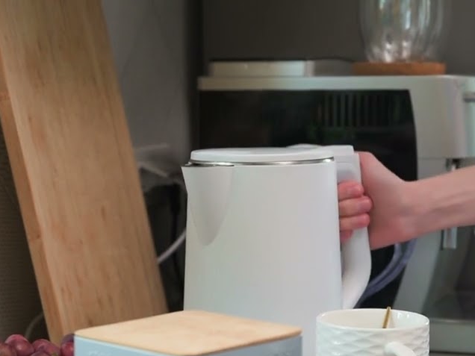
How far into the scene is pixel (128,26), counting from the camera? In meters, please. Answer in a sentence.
From the lens, pixel (128,26) is about 1.732 m away.

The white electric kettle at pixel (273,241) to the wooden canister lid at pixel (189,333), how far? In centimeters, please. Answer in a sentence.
A string stretched from the white electric kettle at pixel (273,241) to the wooden canister lid at pixel (189,333) would measure 21.4 cm.

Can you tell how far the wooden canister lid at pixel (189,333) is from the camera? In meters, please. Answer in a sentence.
Seen from the camera, the wooden canister lid at pixel (189,333) lies at a depth of 1.051 m.

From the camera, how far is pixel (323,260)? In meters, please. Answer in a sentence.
The estimated depth of pixel (323,260) from the camera is 1.269 m.

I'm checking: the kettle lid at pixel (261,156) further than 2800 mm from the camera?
No.

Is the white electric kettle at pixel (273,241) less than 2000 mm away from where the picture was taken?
Yes.

